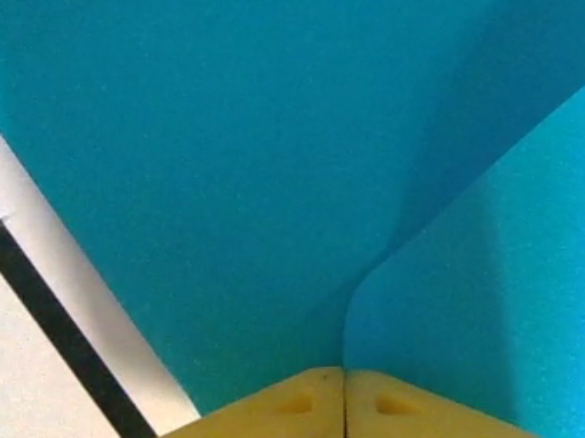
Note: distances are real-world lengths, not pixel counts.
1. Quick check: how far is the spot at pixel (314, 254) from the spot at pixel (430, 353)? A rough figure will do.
2 cm
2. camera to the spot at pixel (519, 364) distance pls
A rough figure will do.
10 cm
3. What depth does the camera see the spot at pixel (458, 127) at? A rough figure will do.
10 cm
